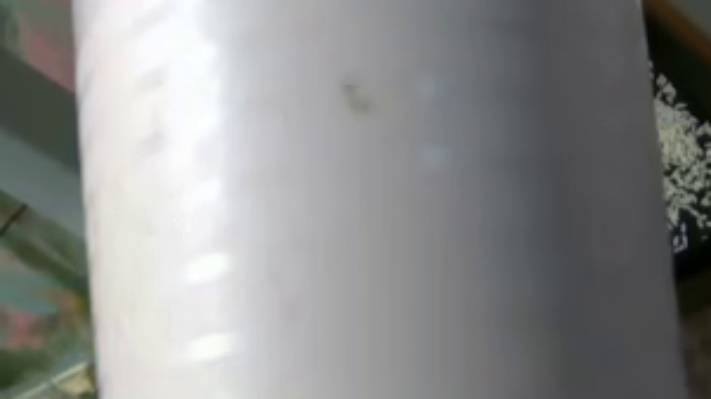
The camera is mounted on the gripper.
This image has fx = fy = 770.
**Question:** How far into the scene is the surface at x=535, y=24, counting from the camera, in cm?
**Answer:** 7cm.

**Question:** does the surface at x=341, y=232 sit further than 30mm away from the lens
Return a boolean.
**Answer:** True

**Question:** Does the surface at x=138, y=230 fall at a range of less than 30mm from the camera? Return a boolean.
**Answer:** False

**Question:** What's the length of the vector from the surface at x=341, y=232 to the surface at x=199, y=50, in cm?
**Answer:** 2cm.

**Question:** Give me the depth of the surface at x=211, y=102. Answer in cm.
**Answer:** 7cm.

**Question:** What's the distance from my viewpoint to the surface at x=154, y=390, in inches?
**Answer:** 3in.

